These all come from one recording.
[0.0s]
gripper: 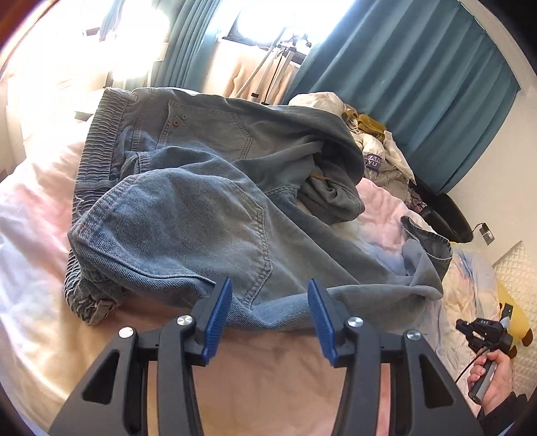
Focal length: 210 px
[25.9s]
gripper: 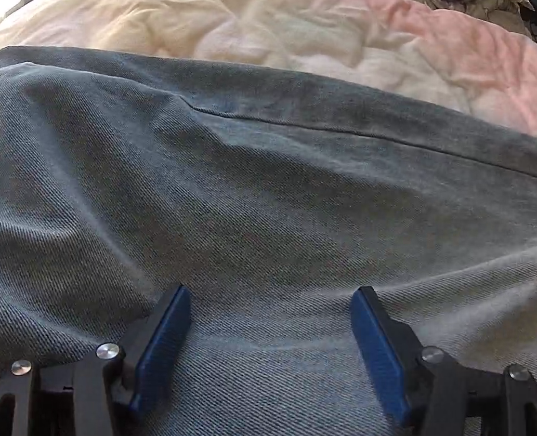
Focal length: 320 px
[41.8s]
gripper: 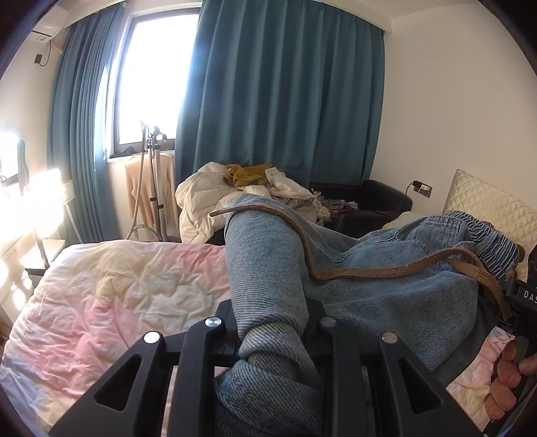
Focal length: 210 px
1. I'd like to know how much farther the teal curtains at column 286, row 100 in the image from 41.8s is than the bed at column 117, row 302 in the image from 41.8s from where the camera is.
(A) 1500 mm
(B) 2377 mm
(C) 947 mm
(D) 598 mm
(C) 947 mm
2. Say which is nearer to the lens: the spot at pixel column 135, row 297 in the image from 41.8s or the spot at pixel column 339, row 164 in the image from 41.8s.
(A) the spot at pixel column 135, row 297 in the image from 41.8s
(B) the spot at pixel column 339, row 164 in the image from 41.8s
(A) the spot at pixel column 135, row 297 in the image from 41.8s
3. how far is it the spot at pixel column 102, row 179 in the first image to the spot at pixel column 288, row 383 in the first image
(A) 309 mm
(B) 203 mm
(A) 309 mm
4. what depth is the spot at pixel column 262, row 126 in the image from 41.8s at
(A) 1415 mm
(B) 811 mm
(A) 1415 mm
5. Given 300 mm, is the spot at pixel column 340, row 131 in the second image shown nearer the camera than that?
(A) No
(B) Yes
(B) Yes
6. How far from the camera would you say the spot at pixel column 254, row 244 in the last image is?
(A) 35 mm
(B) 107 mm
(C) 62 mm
(B) 107 mm
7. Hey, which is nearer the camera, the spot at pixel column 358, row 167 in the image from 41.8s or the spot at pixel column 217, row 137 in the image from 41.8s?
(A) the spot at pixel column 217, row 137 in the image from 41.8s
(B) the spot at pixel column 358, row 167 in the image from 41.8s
(A) the spot at pixel column 217, row 137 in the image from 41.8s
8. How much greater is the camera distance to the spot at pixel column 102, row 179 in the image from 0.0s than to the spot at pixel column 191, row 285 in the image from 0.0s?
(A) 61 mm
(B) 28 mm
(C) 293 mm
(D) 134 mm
(A) 61 mm
